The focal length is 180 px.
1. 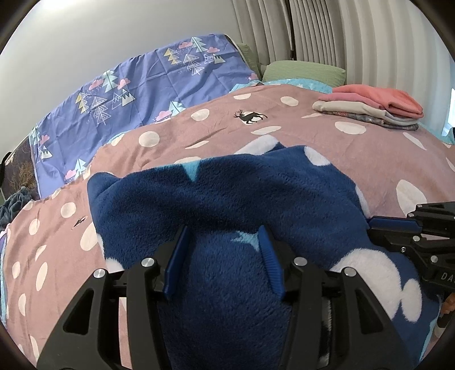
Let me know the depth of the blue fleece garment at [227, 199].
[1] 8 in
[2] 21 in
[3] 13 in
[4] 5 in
[4]
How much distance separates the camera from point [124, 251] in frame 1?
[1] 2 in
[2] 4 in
[2]
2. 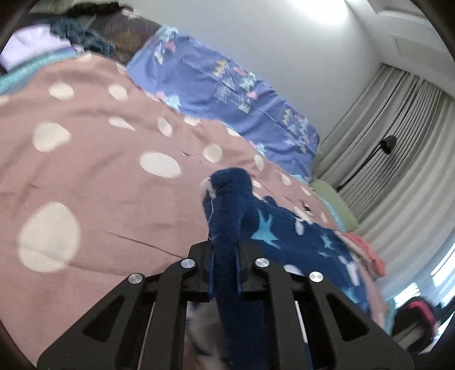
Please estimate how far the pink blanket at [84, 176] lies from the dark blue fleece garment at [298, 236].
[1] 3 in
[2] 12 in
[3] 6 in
[2]
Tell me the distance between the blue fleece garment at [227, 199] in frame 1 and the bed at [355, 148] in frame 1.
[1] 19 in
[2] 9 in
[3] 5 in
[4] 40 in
[2]
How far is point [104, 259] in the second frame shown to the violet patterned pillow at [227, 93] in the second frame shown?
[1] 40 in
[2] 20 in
[1]
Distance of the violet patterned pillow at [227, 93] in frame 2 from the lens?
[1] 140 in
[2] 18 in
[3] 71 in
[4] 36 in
[4]
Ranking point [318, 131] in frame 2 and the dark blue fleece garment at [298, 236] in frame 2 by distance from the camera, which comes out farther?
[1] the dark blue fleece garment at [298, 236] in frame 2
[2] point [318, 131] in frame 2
[2]
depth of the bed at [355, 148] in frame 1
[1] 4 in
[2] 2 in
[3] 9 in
[3]
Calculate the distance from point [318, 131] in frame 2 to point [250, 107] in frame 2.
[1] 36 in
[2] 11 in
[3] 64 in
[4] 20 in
[1]
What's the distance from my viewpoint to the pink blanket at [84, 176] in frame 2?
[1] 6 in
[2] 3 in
[1]
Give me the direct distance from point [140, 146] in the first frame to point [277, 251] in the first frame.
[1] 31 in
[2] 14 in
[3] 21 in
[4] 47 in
[3]
